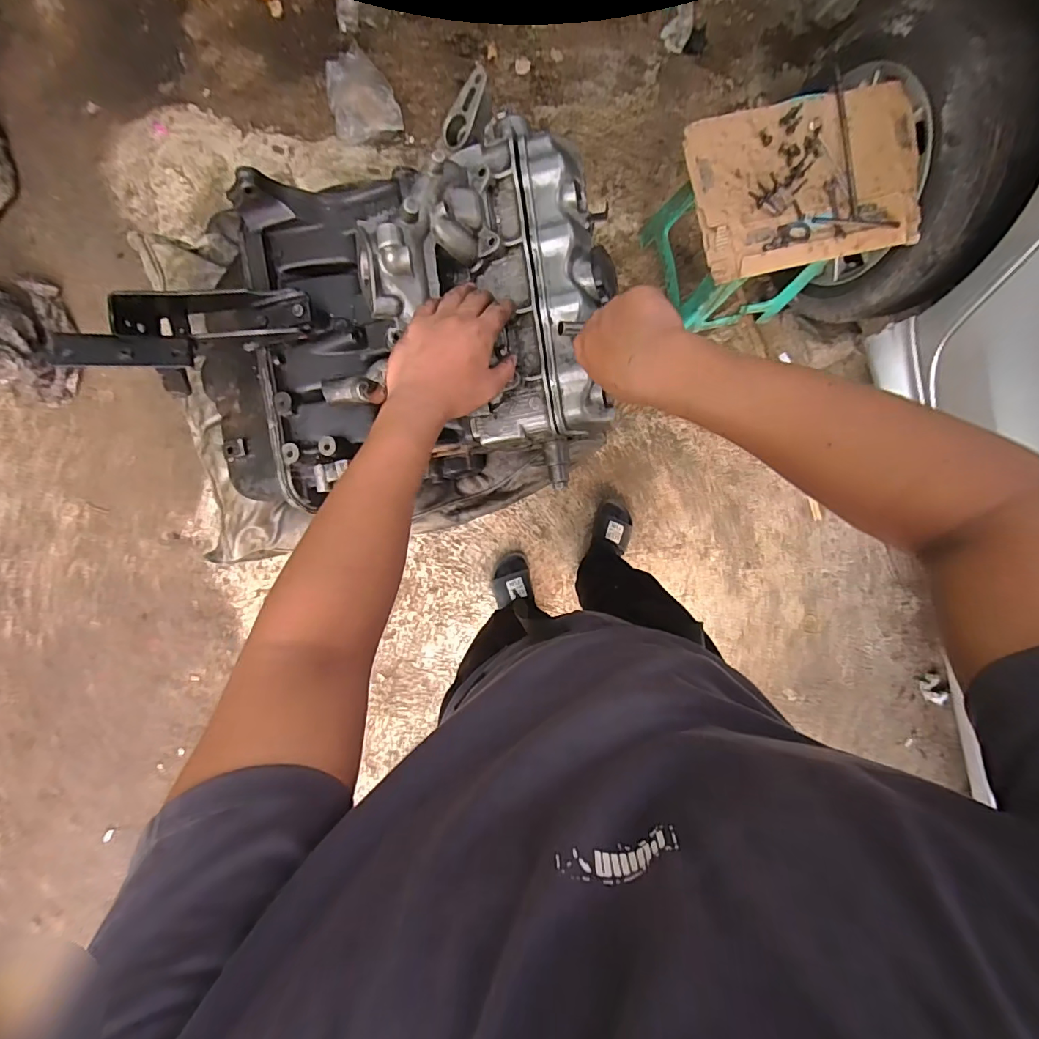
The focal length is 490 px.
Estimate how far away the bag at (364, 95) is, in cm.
120.4
